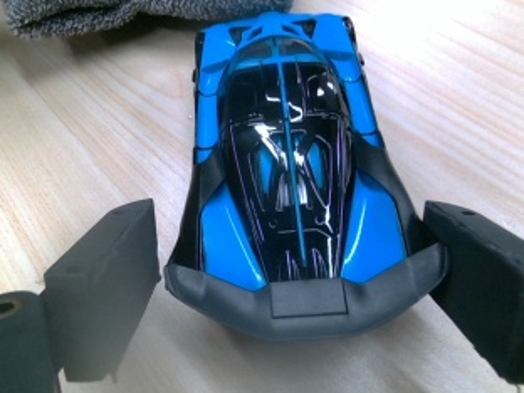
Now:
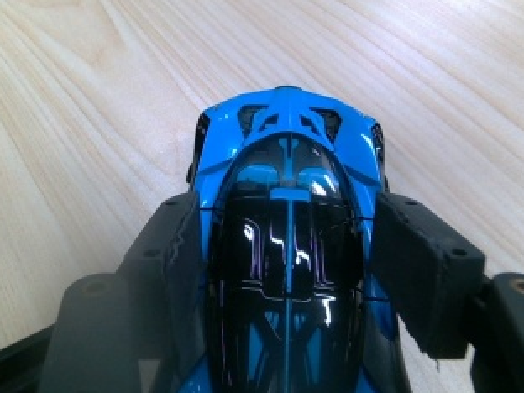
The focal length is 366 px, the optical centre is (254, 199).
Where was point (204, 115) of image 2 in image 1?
[199, 32]
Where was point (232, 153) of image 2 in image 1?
[228, 56]
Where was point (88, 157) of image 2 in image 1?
[102, 93]
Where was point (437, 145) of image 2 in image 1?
[408, 53]
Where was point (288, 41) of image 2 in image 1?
out of view
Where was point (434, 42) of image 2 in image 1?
out of view
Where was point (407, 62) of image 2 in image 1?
out of view
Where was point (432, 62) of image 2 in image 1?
out of view
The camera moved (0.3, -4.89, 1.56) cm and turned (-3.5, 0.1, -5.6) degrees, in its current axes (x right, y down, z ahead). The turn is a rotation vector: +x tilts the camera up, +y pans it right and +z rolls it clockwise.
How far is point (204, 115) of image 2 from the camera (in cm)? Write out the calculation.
Same point in image 1: (199, 32)
Lens distortion: small
Without the rotation = (199, 32) rotated by (3.5, -0.1, 5.6) degrees = (215, -1)
Shift in y = -1 - 115 = -116 px
Pixels from centre = -1 - 199 = -200 px
Depth = (focal length * move down - pixels from centre * move ahead) / shift = (366 * (-4.89) - (-200) * 1.56) / (-116) = (-1789.74 - (-312)) / (-116) = -1477.74 / (-116) = 12.7 cm
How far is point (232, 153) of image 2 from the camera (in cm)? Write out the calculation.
Same point in image 1: (228, 56)
Lens distortion: small
Without the rotation = (228, 56) rotated by (3.5, -0.1, 5.6) degrees = (242, 28)
Shift in y = 28 - 153 = -125 px
Pixels from centre = 28 - 199 = -171 px
Depth = (focal length * move down - pixels from centre * move ahead) / shift = (366 * (-4.89) - (-171) * 1.56) / (-125) = (-1789.74 - (-266.76)) / (-125) = -1522.98 / (-125) = 12.2 cm
